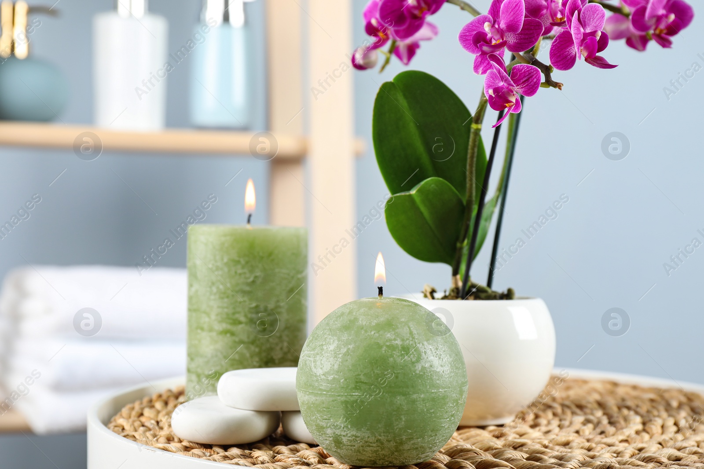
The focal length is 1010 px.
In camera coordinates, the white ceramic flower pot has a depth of 22.6 in.
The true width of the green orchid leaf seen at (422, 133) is 2.4 in.
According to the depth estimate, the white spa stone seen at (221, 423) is 21.0 in from the camera.
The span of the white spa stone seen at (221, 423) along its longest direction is 2.2 in.
